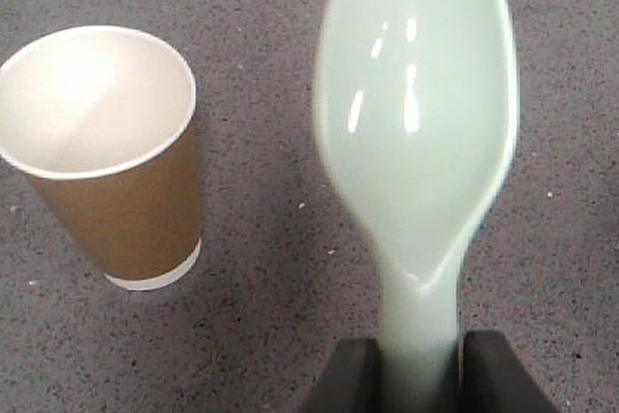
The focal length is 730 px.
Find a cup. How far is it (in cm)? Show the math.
Position in the image: (98, 150)
Opposite edges: (34, 42), (202, 231)
Size in the image = √((202 − 34)² + (231 − 42)²) = 253 px
Physical size ≈ 12.7 cm
Depth = focal length × physical size ÷ size in the image = 730 × 12.7 ÷ 253 = 36.6 cm
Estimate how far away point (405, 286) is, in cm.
11.5
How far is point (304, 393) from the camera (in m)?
0.391
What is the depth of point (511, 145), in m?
0.122
